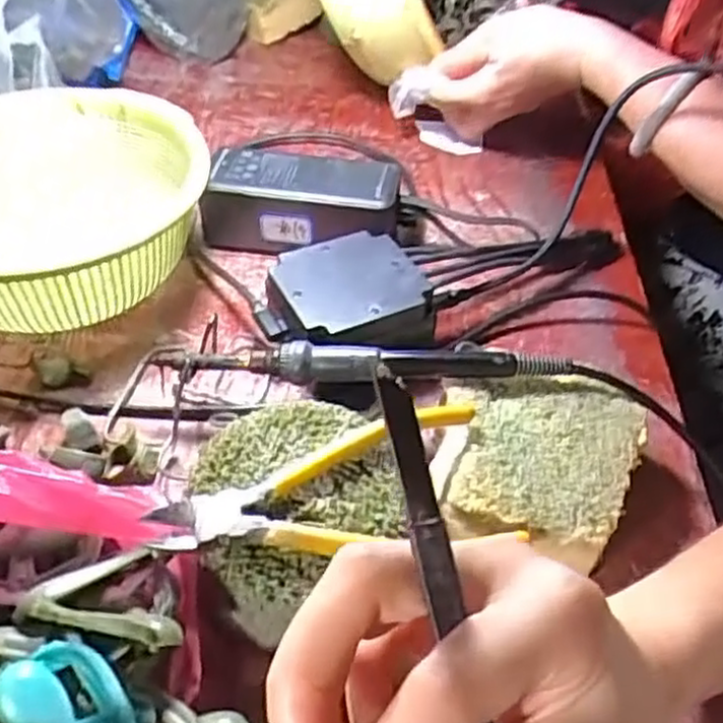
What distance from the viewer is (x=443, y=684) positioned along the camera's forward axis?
16.1cm

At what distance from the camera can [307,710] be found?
0.547ft

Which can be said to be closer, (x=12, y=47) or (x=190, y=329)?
(x=190, y=329)

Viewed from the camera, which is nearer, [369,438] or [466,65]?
[369,438]

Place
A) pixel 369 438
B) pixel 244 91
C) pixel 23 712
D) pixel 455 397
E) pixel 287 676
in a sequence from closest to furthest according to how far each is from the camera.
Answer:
pixel 287 676 < pixel 23 712 < pixel 369 438 < pixel 455 397 < pixel 244 91

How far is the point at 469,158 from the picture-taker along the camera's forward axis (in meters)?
0.618

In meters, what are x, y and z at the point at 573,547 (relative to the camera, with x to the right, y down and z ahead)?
(0.092, 0.081, 0.333)

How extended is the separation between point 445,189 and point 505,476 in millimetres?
298

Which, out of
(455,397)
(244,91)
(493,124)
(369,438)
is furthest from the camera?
(244,91)

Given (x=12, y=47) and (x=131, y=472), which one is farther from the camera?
(x=12, y=47)

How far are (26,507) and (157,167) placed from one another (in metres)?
0.291

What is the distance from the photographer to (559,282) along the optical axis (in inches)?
20.22

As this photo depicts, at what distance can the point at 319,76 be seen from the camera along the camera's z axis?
0.692m

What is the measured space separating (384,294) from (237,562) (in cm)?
17.5

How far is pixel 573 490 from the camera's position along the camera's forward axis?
0.344m

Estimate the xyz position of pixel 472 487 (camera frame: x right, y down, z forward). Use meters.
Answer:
(0.050, 0.057, 0.348)

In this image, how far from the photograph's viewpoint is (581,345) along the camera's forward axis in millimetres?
477

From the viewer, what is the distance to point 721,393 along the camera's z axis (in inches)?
28.33

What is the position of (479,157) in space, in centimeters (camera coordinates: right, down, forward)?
(9.5, -16.4, 61.9)

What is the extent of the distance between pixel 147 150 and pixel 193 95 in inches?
7.20

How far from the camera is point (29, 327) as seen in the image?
0.443m

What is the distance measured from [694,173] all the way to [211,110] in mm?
393

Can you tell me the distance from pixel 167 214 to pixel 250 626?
303mm
